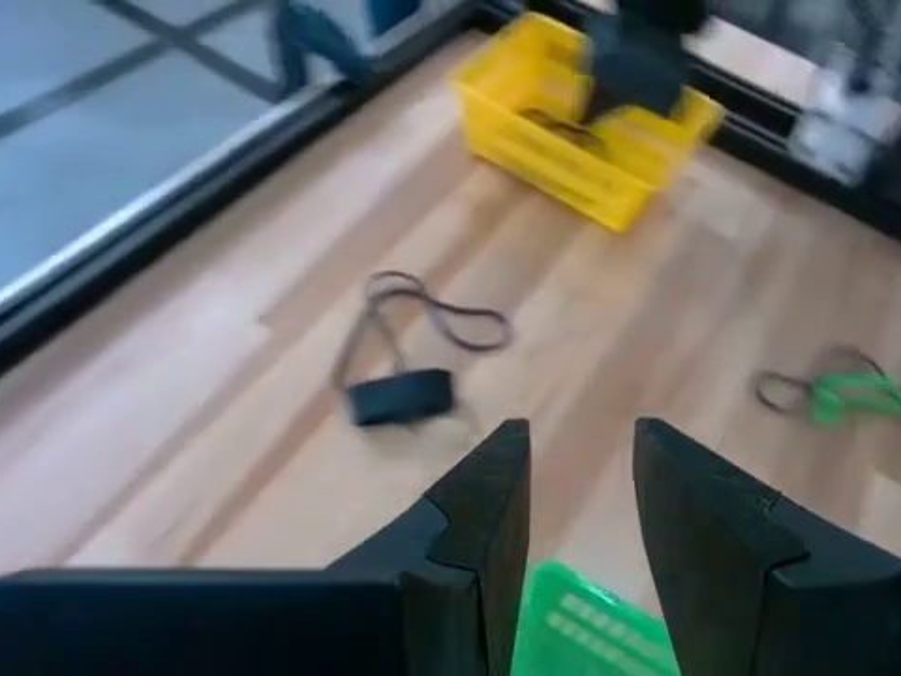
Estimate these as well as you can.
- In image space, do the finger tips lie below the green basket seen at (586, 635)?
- No.
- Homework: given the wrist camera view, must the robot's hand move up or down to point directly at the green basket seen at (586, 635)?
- Down.
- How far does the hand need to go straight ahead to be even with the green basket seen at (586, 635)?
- About 10.1 cm.
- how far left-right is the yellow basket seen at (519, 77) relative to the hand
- 2.2 cm to the left.
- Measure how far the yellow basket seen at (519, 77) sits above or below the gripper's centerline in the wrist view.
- 8.7 cm up.
